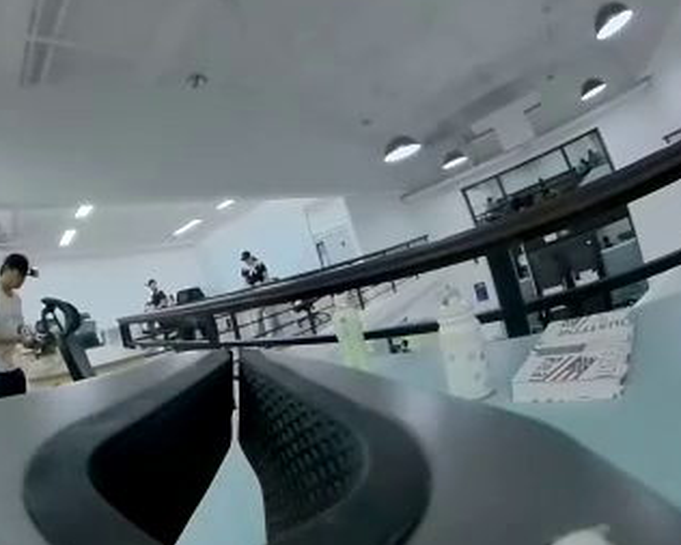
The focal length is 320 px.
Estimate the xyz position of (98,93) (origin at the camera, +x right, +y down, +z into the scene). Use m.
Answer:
(-2.541, -1.871, 2.472)

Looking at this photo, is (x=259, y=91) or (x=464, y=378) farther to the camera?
(x=259, y=91)

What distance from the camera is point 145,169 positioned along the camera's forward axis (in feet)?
9.98

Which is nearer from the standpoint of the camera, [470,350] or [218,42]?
[470,350]

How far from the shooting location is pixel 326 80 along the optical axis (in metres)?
4.25

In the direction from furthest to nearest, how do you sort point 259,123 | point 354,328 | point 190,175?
1. point 259,123
2. point 190,175
3. point 354,328

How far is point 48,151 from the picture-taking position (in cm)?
219.3

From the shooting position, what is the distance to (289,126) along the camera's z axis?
461.7cm

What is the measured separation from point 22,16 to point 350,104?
465.7 cm

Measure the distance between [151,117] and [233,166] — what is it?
126.8cm

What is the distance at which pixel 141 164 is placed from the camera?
299.1 cm

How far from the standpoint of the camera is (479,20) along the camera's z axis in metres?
3.79

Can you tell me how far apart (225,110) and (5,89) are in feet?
8.92

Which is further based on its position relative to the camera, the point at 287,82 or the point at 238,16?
the point at 287,82

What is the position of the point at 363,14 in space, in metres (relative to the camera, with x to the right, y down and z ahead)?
(0.467, -2.931, 3.158)

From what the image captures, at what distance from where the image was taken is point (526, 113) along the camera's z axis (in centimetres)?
557.0

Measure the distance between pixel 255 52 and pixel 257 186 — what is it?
1791 millimetres

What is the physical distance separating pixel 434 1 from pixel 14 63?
15.851 ft

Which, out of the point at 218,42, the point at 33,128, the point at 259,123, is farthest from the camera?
the point at 259,123

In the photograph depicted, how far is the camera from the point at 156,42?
2327 millimetres

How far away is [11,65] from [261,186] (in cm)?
340.3

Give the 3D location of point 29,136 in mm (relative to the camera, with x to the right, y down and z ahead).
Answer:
(-2972, -1200, 2009)

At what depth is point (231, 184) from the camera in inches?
154.97
